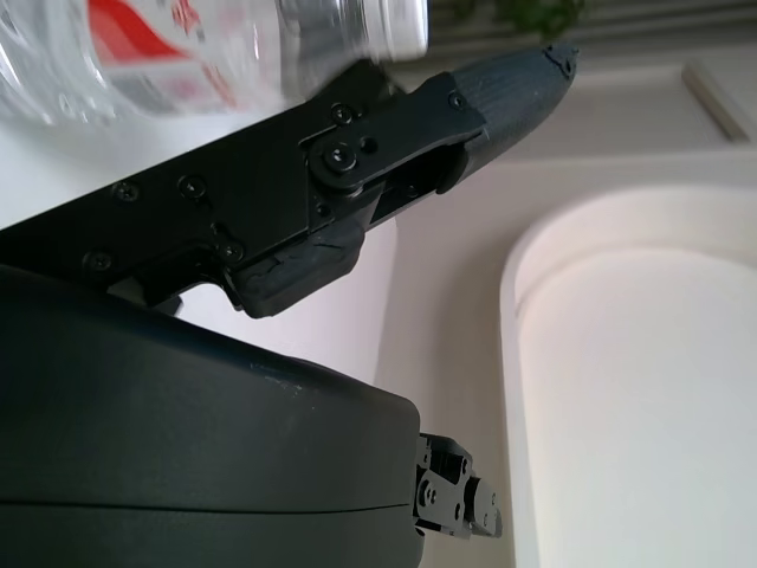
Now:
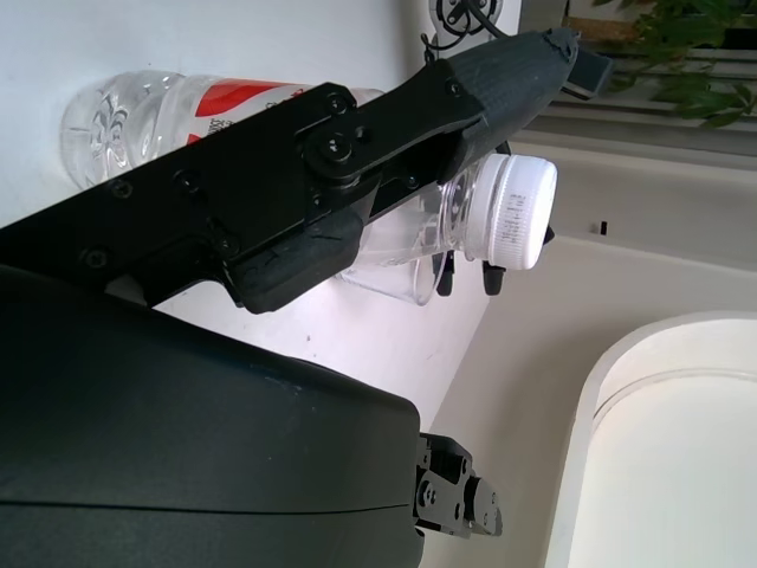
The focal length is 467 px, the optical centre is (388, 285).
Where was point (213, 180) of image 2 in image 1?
on the gripper
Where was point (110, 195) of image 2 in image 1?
on the gripper
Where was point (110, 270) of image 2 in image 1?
on the gripper
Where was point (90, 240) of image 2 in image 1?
on the gripper
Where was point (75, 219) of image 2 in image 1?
on the gripper
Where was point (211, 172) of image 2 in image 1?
on the gripper
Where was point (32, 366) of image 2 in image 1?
on the gripper
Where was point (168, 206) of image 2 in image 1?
on the gripper
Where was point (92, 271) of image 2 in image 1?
on the gripper
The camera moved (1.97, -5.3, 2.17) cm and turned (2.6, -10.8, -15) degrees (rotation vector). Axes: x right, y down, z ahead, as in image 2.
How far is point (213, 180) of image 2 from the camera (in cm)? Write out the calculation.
Same point in image 1: it moves with the camera, so can't triangulate
Depth ~ 7.5 cm
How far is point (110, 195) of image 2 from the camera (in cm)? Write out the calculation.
Same point in image 1: it moves with the camera, so can't triangulate
Depth ~ 6.9 cm
